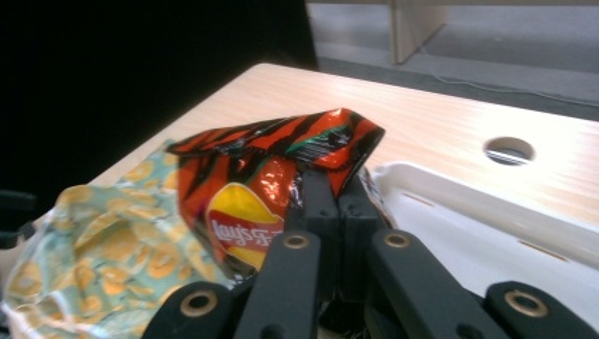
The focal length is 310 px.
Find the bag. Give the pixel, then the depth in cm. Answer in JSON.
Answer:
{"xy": [106, 262], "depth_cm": 38.5}

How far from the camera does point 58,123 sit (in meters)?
0.987

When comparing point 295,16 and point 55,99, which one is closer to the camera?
point 55,99

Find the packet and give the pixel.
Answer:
[247, 184]

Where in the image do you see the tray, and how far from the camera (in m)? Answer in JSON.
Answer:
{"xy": [495, 219], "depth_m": 0.294}

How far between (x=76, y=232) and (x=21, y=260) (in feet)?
0.210

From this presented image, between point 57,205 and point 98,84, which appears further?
point 98,84

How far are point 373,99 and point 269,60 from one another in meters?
1.147

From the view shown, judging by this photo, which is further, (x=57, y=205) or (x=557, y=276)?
(x=57, y=205)

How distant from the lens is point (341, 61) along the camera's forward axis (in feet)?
6.060

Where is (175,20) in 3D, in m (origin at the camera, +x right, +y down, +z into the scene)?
(-0.462, -0.559, 1.148)

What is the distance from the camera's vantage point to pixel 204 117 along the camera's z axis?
0.587 m

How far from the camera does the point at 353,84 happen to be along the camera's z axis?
1.760ft

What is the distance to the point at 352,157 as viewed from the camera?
0.342ft

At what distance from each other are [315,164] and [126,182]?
482 mm

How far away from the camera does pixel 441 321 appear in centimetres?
4.8

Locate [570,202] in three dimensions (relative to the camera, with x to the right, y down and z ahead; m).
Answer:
(0.262, 0.032, 0.295)

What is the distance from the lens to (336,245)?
0.080m

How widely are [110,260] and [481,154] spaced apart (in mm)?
474

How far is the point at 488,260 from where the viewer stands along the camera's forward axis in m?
0.276
